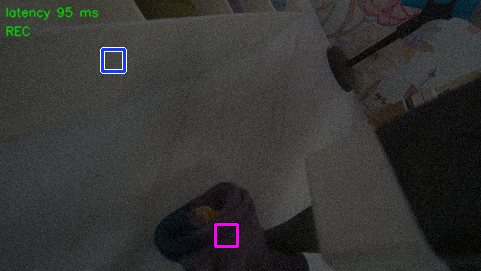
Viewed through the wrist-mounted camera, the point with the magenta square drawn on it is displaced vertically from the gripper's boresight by 3mm up.
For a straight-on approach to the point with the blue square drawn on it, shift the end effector 60mm left and 83mm up.
